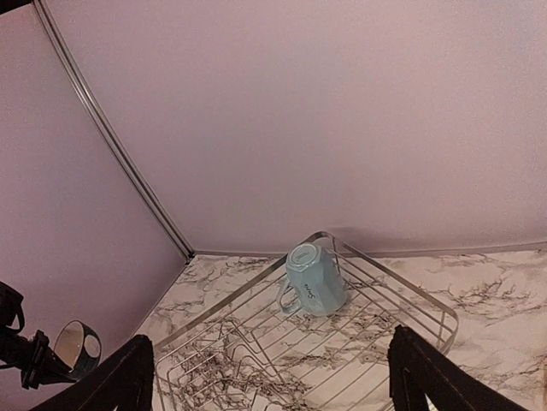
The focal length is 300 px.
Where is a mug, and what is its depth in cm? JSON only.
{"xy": [316, 280], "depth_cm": 42.6}
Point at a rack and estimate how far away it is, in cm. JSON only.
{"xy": [244, 355], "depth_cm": 49.2}
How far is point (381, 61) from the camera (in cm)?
35.9
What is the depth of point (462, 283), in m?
0.40
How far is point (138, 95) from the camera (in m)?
0.62
